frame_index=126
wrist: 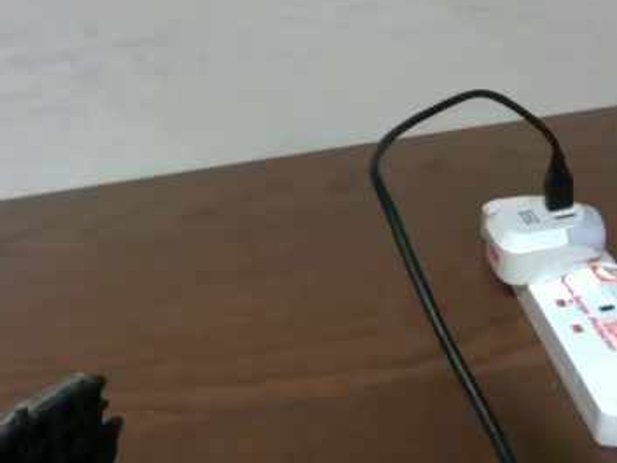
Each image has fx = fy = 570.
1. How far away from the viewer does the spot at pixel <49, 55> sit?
57.5 centimeters
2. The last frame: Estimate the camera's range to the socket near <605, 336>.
28.3 centimeters
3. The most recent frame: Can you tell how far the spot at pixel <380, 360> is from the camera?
33.8 centimeters
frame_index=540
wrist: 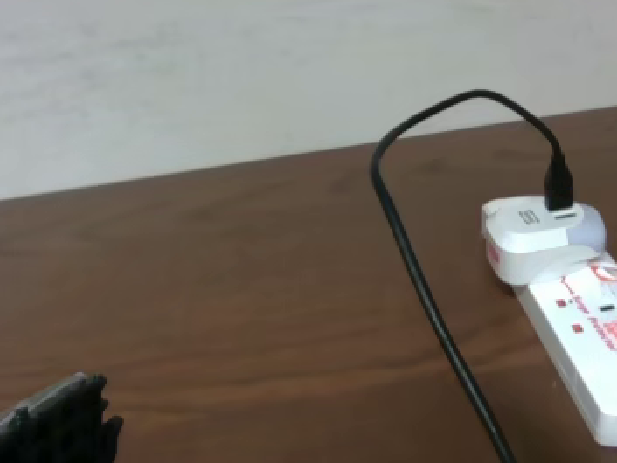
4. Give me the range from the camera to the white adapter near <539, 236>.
34.3 centimeters
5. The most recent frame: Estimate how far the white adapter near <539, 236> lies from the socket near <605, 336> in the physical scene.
8.0 centimeters
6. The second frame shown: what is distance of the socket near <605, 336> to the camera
28.3 centimeters
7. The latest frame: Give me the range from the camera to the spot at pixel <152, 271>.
48.0 centimeters
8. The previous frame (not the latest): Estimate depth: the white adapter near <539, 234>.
34.3 centimeters
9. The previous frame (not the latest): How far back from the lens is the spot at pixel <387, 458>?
27.9 centimeters
